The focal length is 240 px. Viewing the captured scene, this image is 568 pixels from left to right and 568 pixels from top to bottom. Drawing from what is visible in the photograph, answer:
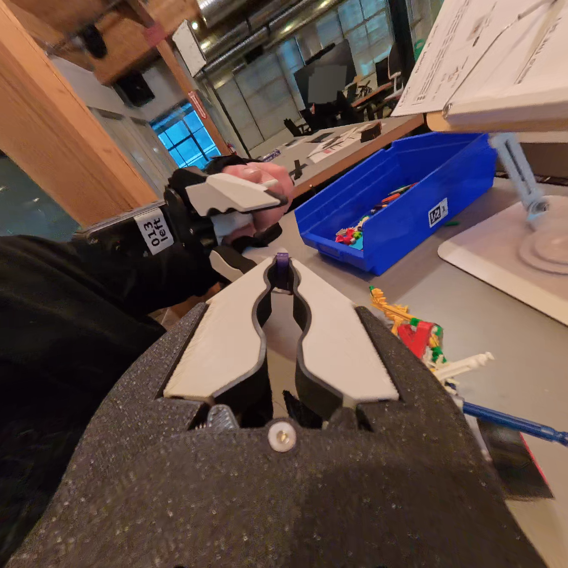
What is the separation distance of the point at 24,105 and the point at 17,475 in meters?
0.752

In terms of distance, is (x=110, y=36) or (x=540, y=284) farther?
(x=110, y=36)

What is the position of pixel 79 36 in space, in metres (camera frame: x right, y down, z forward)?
(-3.038, -3.670, 3.534)

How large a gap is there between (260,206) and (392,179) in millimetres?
517

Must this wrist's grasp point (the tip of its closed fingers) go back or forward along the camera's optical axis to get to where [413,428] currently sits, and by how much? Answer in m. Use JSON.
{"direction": "back", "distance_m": 0.096}

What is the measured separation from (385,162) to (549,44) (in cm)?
34.3

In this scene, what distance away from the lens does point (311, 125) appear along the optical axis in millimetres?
3907

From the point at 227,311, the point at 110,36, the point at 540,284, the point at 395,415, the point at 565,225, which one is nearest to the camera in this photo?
the point at 395,415

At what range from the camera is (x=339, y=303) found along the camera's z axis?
0.097 metres

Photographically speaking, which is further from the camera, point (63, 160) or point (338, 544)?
point (63, 160)

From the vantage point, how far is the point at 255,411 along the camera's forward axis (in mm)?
286

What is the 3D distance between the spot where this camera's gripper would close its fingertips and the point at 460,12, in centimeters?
40.1

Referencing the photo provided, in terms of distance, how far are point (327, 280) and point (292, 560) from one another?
407mm

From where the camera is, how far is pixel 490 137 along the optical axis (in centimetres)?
25.2

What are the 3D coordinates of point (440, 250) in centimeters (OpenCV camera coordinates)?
(23.0, -4.9, 34.9)

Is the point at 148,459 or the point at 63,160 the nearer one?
the point at 148,459

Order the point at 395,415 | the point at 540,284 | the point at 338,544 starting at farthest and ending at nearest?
the point at 540,284, the point at 395,415, the point at 338,544

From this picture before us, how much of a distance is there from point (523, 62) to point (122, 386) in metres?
0.363

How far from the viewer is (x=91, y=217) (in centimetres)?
66.9

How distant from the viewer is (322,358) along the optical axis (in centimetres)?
7.3

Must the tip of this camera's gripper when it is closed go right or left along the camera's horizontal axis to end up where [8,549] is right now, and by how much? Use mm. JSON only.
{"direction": "left", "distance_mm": 199}

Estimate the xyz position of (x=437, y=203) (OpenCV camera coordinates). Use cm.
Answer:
(23.2, -12.2, 36.1)

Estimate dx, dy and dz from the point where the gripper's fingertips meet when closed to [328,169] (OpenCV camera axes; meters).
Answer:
(0.147, -0.365, 0.635)

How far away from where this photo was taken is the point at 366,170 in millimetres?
518

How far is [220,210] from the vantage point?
6.81 inches

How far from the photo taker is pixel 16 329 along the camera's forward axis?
0.242 metres

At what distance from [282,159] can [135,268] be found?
55.62 inches
